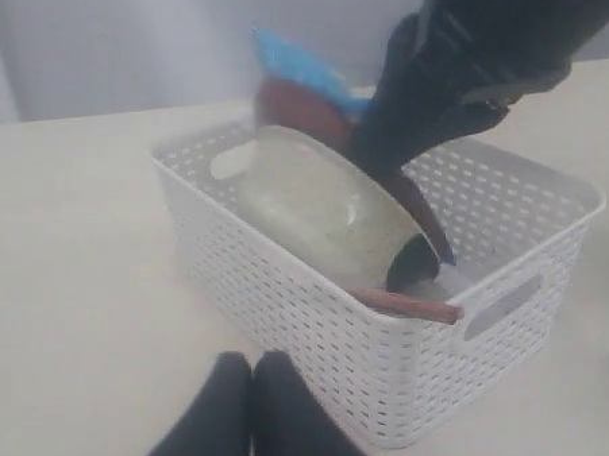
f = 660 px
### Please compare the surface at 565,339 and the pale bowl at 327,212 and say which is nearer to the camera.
the pale bowl at 327,212

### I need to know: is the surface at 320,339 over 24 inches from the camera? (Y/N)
N

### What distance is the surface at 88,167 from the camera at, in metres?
about 0.573 metres

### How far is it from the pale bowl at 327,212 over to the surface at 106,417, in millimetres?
about 157 millimetres

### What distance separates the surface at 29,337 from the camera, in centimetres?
about 39.2 centimetres

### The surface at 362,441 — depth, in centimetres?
about 32.6 centimetres

